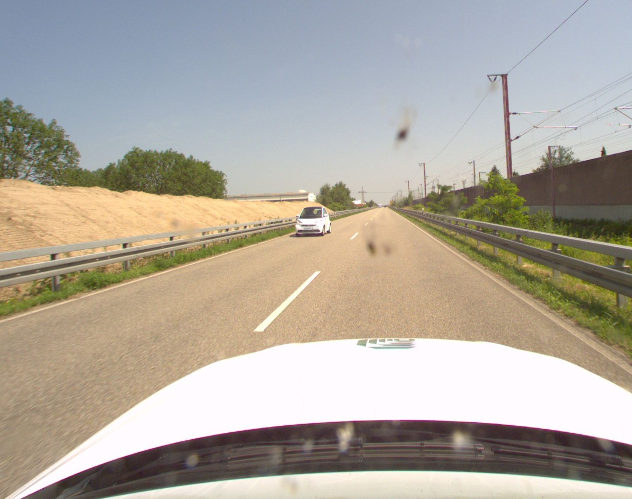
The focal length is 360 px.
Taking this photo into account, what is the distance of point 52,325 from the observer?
19.0 ft

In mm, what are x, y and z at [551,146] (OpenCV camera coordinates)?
(50928, -21478, 67522)

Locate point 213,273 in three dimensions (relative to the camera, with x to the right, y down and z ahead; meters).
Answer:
(-2.33, 0.52, 9.22)

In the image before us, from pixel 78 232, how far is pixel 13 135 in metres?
19.4

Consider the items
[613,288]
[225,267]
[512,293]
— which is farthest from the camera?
[225,267]

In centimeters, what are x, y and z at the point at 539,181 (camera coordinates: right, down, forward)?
(1448, -421, 2067)

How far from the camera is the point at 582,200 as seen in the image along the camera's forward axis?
52.3ft

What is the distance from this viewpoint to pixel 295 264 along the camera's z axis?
9.83 metres

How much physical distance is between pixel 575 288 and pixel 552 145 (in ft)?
264

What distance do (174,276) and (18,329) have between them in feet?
12.0

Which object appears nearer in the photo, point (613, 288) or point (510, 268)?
point (613, 288)

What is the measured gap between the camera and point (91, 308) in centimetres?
659

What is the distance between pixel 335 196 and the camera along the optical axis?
75207 millimetres

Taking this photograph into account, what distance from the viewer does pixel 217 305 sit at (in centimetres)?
617

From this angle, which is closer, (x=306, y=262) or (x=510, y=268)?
(x=510, y=268)

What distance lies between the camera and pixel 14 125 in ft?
87.2

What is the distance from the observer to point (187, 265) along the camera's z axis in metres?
10.9

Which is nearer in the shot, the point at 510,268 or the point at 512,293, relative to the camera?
the point at 512,293

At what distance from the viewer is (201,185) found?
45139mm

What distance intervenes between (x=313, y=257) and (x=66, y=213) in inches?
346

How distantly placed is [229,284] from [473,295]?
15.8 ft

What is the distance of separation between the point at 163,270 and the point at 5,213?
524 centimetres

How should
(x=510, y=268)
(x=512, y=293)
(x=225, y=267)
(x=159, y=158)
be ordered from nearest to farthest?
1. (x=512, y=293)
2. (x=510, y=268)
3. (x=225, y=267)
4. (x=159, y=158)
